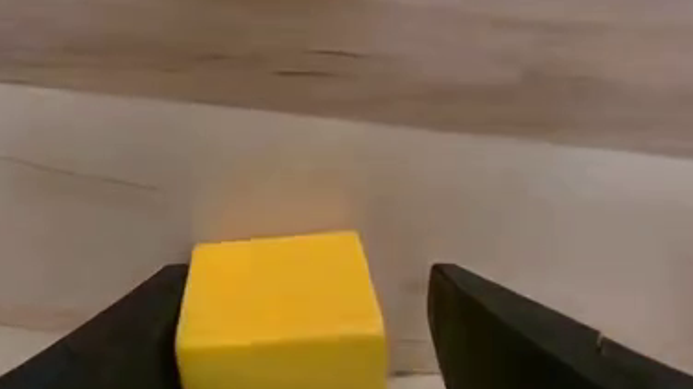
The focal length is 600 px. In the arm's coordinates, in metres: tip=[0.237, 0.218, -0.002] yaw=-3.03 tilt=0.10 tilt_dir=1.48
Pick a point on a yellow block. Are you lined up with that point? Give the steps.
Yellow block: pixel (279, 351)
Spot straight below the gripper: (320, 286)
Gap right in the picture ~ -0.008 m
Gap up in the picture ~ 0.008 m (as if seen from straight overhead; perspective puts the point's pixel below the landing spot)
Picture right, in the arm's axes = (cos(yaw), sin(yaw)) = (cos(-3.03), sin(-3.03)) = (-0.994, -0.111)
Picture up, in the arm's axes = (-sin(yaw), cos(yaw)) = (0.111, -0.994)
Move = gap right * picture right + gap up * picture up = -0.008 * (-0.994, -0.111) + 0.008 * (0.111, -0.994) = (0.009, -0.007) m
Goal = tip + move = (0.237, 0.218) + (0.009, -0.007) = (0.246, 0.211) m
Distance to move = sqrt(0.009**2 + (-0.007)**2) = 0.011 m
Lined up (within 0.02 m)? 0.011 < 0.02, so yes
